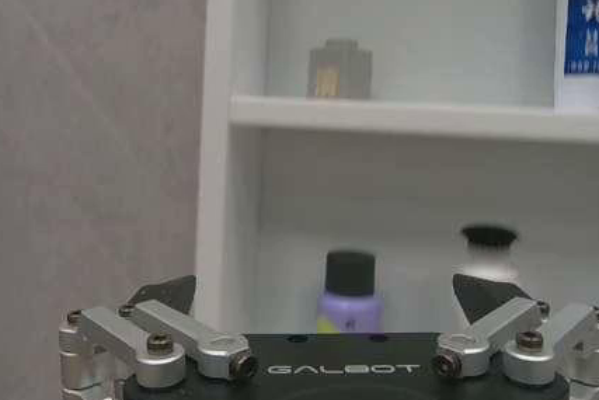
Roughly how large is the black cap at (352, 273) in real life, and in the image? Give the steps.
Actual span: about 3.2 cm
Opposite edges: (326, 272), (373, 274)
Span in pixels = sqrt((373 - 326)^2 + (274 - 272)^2) = 47 px
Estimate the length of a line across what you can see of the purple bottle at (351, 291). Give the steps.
Actual span: about 3.4 cm
Opposite edges: (324, 291), (375, 291)
Span in pixels = 375 - 324 = 51 px
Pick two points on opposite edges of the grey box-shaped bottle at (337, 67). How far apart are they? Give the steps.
Actual span: about 4.2 cm
Opposite edges: (310, 67), (370, 69)
Span in pixels = sqrt((370 - 310)^2 + (69 - 67)^2) = 60 px
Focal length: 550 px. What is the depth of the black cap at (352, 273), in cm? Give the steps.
Distance = focal length * actual span / span in pixels = 550 * 3.2 / 47 = 37.4 cm
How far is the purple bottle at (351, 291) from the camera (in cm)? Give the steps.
Distance = focal length * actual span / span in pixels = 550 * 3.4 / 51 = 36.7 cm
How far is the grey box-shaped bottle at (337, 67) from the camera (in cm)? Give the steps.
Distance = focal length * actual span / span in pixels = 550 * 4.2 / 60 = 38.5 cm
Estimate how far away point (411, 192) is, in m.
0.42
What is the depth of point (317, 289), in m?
0.43
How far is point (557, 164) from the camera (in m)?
0.40
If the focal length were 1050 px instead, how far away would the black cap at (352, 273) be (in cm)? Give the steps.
Distance = focal length * actual span / span in pixels = 1050 * 3.2 / 47 = 71.5 cm
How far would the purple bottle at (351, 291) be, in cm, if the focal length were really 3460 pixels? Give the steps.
Distance = focal length * actual span / span in pixels = 3460 * 3.4 / 51 = 230.7 cm
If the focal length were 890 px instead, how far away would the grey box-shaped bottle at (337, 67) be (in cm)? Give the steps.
Distance = focal length * actual span / span in pixels = 890 * 4.2 / 60 = 62.3 cm
